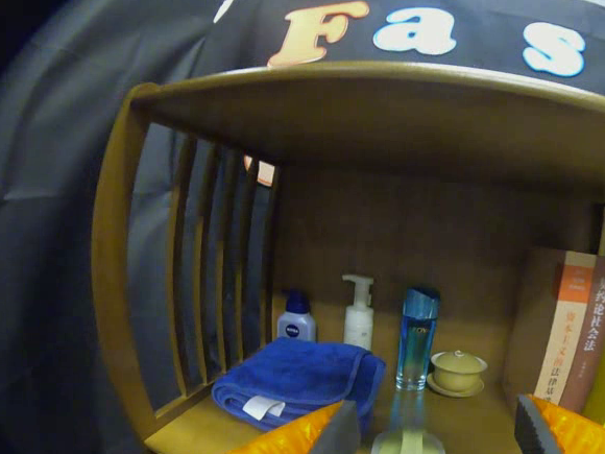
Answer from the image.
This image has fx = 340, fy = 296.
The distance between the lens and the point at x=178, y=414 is 0.356 meters.
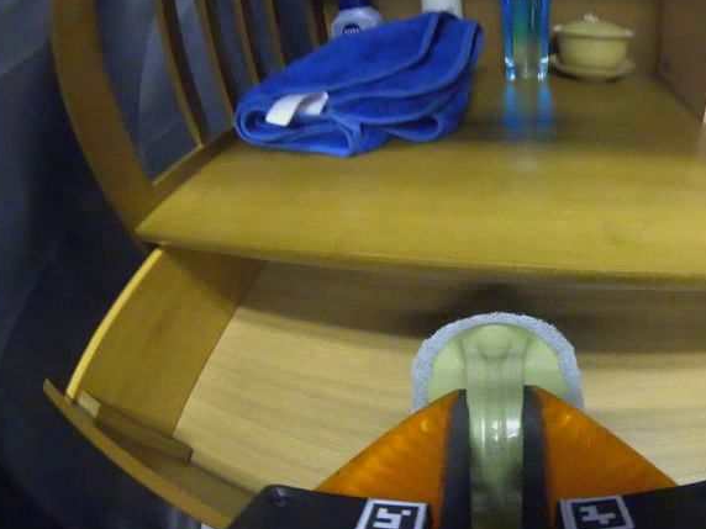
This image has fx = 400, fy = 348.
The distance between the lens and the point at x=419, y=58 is 0.253 meters.
